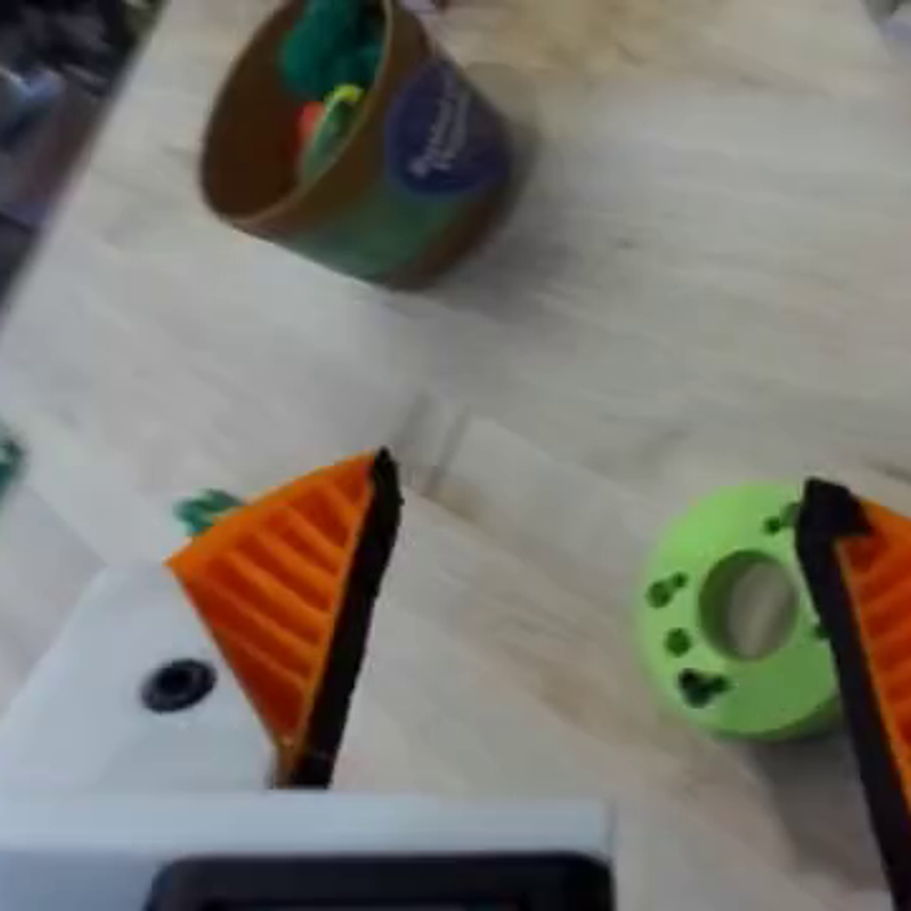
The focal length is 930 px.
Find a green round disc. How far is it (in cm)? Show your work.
Pixel: (755, 694)
Edges: (706, 497), (751, 738)
Apparent size = sqrt((751 - 706)^2 + (738 - 497)^2) = 245 px
Actual size: about 8.5 cm
Depth = focal length * actual size / apparent size = 930 * 8.5 / 245 = 32.3 cm
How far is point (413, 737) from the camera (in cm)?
40.5
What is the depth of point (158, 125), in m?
0.752
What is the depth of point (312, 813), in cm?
11.5
